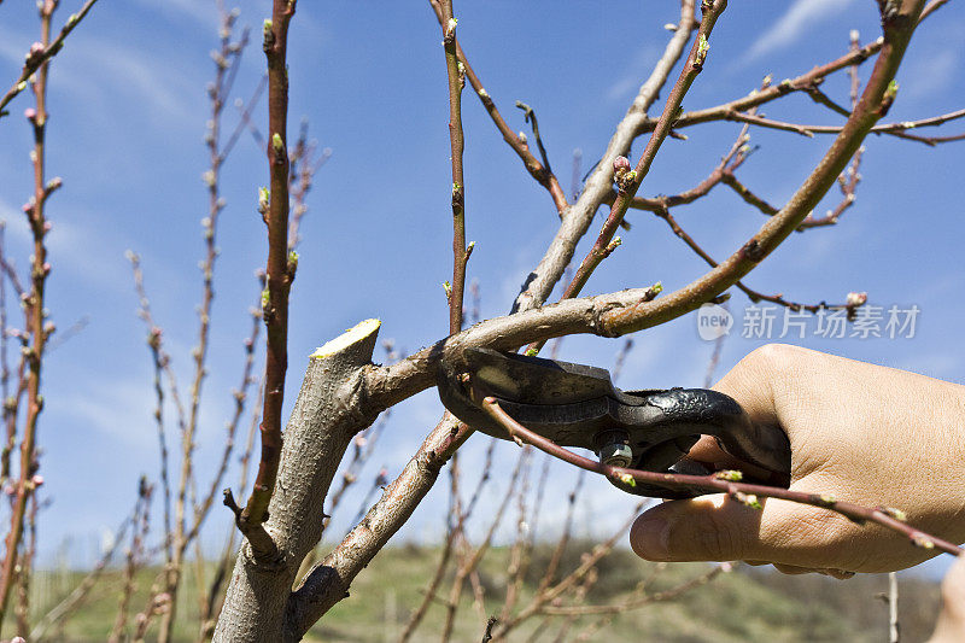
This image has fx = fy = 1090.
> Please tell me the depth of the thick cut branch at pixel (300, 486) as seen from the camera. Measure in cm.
37.2 cm.
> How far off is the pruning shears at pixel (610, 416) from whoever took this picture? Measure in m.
0.393 m.
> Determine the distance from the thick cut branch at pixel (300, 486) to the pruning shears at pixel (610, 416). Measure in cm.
11.2 cm.
